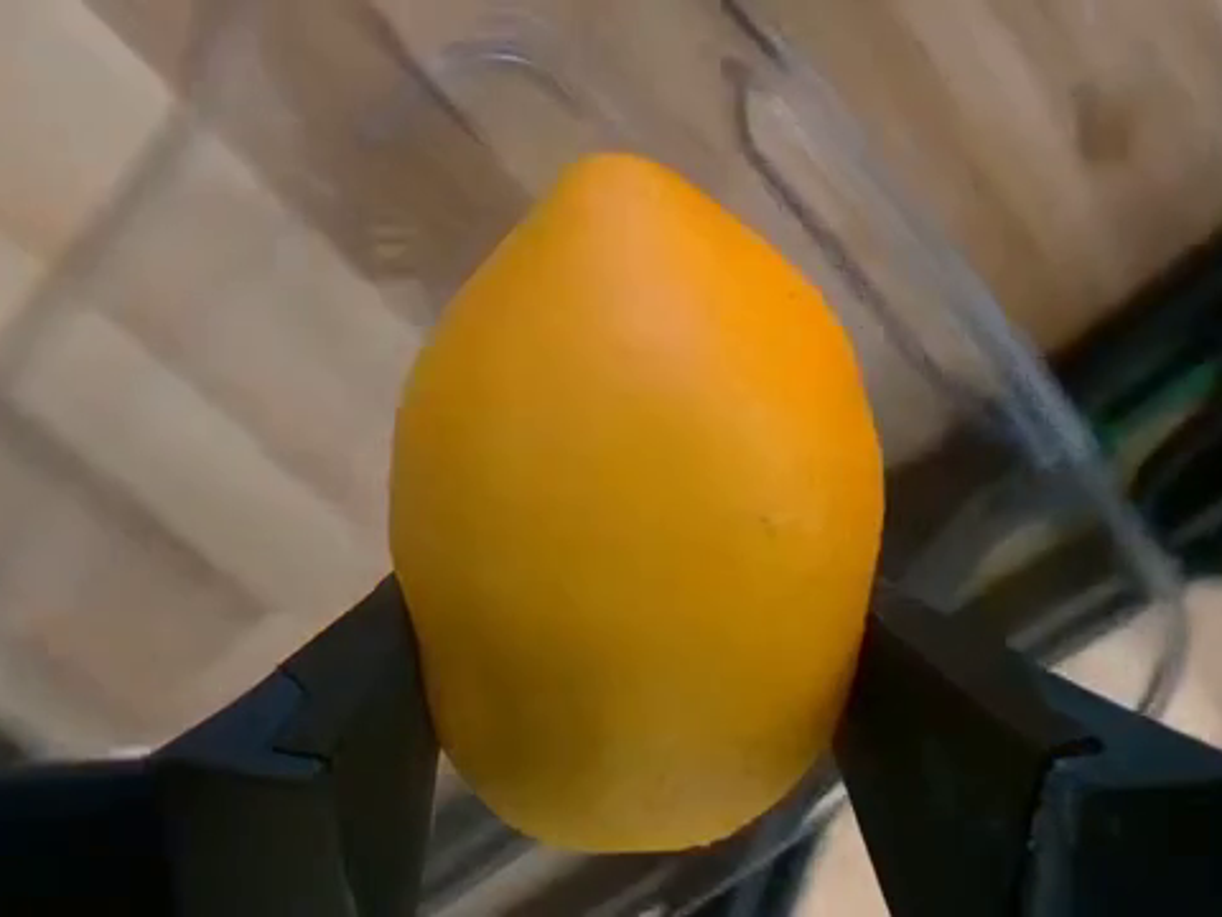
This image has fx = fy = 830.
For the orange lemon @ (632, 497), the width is 0.050 meters.
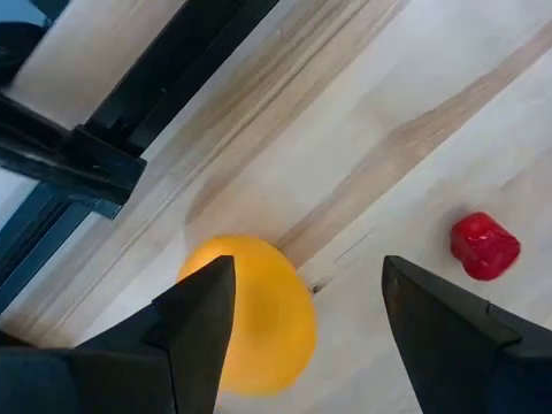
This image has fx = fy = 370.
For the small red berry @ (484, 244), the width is 0.031 meters.
